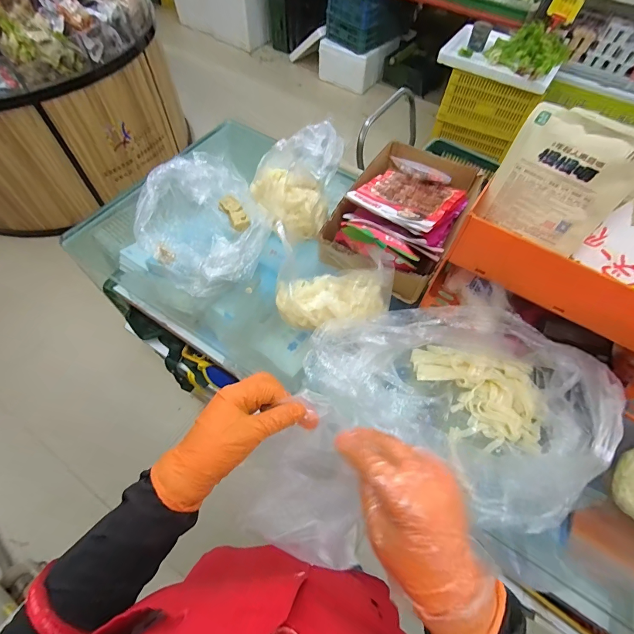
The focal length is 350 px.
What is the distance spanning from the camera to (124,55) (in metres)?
1.595

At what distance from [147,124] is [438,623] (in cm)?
225.8

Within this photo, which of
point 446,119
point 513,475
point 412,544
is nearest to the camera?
point 412,544

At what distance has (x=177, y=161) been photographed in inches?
27.10

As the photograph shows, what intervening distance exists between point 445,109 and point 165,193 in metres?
2.018

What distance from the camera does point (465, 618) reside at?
0.246 m

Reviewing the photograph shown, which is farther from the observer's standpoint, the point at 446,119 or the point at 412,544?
the point at 446,119

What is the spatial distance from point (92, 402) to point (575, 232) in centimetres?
189.3

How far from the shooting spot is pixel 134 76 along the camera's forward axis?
1663 millimetres

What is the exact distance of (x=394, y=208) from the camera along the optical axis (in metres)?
0.675

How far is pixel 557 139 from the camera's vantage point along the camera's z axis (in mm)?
416

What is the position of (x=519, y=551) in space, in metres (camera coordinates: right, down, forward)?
(0.305, 0.352, 0.518)

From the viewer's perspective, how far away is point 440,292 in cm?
66.4

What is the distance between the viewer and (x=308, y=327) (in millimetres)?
589

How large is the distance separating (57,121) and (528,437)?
2.064 meters

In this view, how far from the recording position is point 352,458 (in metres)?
0.296

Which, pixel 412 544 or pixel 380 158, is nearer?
pixel 412 544

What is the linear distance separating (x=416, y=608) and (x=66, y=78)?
203.0 centimetres

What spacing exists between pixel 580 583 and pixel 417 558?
0.573m

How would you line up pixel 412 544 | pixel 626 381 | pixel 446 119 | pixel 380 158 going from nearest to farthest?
pixel 412 544 < pixel 626 381 < pixel 380 158 < pixel 446 119

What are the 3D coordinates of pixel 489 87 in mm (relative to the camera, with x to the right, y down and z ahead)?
(950, -1265, 1906)

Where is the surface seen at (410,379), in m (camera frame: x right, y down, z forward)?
(0.157, 0.104, 0.577)
